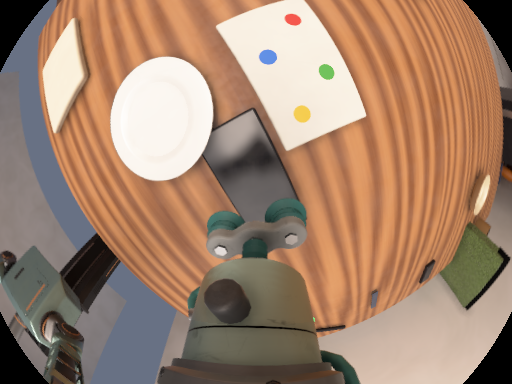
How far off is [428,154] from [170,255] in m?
0.558

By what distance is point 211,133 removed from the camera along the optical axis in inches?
7.89

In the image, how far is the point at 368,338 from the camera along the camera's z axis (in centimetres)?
48.4

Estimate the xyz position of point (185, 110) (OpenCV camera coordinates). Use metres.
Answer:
(-0.091, -0.105, 0.189)

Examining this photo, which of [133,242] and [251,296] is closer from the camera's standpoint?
[251,296]

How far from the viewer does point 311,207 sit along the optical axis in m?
0.250

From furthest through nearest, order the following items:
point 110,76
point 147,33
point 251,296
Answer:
1. point 110,76
2. point 147,33
3. point 251,296

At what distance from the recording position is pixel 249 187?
0.230 metres

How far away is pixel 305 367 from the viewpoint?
0.025m

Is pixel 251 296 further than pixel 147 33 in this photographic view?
No

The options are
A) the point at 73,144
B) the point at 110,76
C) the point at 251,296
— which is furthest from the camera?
the point at 73,144

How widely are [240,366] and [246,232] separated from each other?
8.2cm

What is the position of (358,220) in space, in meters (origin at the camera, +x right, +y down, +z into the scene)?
(0.181, 0.050, 0.260)

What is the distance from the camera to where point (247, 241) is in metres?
0.103

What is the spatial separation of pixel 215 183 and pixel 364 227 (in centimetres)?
27.2

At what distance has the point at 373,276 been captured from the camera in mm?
335

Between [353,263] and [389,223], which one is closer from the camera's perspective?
[389,223]

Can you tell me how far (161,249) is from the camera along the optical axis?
0.298 m

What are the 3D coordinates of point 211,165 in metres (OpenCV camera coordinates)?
(-0.059, -0.035, 0.218)

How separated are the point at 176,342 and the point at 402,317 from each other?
1.577 meters

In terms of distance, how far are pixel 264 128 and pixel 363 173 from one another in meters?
0.165

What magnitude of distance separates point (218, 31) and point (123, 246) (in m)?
0.459

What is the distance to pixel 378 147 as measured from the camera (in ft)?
0.679
